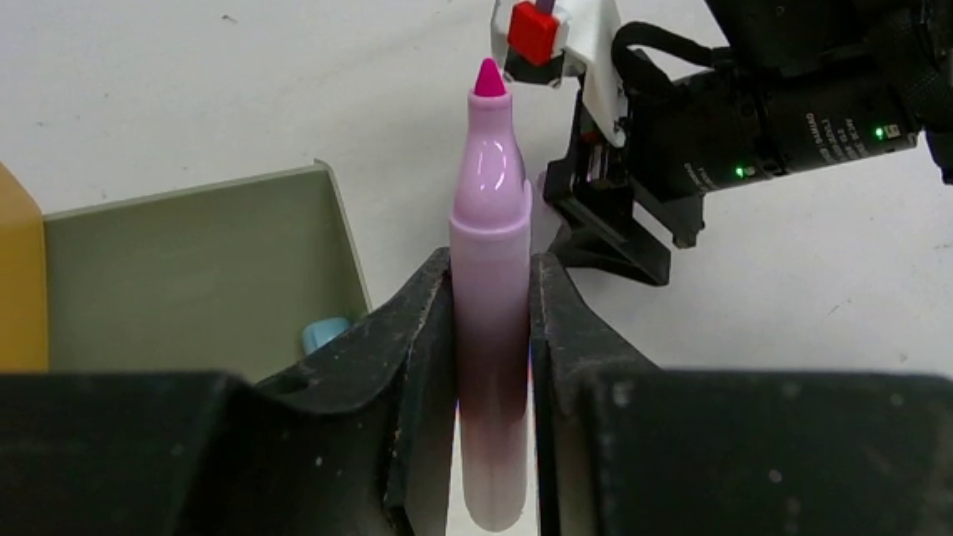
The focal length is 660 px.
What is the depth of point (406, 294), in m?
0.110
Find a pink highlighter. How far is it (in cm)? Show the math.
Position in the image: (491, 204)
Endpoints: (454, 293), (526, 295)
Span in the image = sqrt((526 - 454)**2 + (295 - 293)**2) = 72 px
Physical span ~ 1.3 cm
Distance = focal length * physical span / span in the image = 660 * 1.3 / 72 = 11.9 cm
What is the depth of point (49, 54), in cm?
39.1
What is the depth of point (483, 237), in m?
0.110
